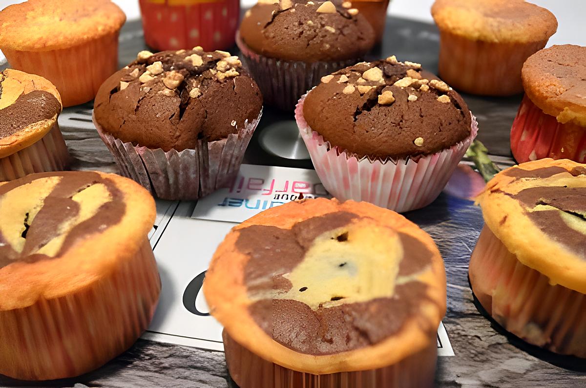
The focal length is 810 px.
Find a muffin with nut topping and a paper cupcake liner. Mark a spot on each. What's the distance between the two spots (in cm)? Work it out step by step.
Muffin with nut topping: at (385, 133), depth ≈ 33.5 cm
Paper cupcake liner: at (381, 175), depth ≈ 34.3 cm
Gap across the image ≈ 1.7 cm
Depth gap = 34.3 - 33.5 = 0.8 cm
Straight-line distance = √(gap across the image² + depth gap²) = √(1.7² + 0.8²) = 1.9 cm
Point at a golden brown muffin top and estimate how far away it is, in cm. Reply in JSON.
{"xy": [328, 287], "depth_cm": 26.9}
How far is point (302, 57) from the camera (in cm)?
40.6
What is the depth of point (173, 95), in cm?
34.5
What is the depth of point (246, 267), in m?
0.274
